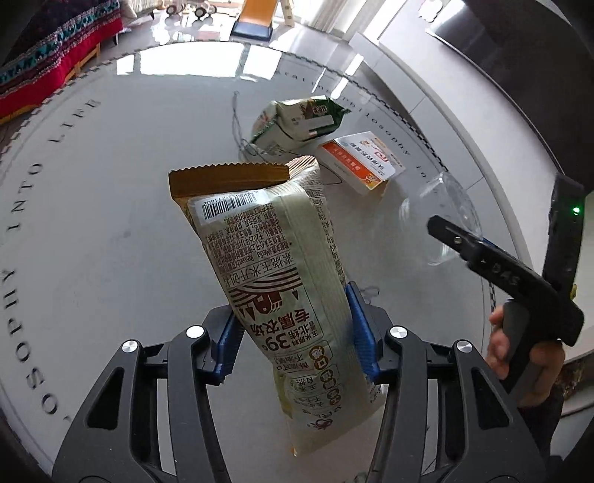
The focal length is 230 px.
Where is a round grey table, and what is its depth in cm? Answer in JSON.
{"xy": [111, 230], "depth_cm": 12.9}
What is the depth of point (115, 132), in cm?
15.8
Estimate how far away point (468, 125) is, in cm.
107.7
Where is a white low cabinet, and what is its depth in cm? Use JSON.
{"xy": [464, 97], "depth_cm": 105.0}
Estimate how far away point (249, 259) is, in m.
0.08
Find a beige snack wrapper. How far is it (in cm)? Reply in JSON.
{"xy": [275, 268], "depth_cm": 8.2}
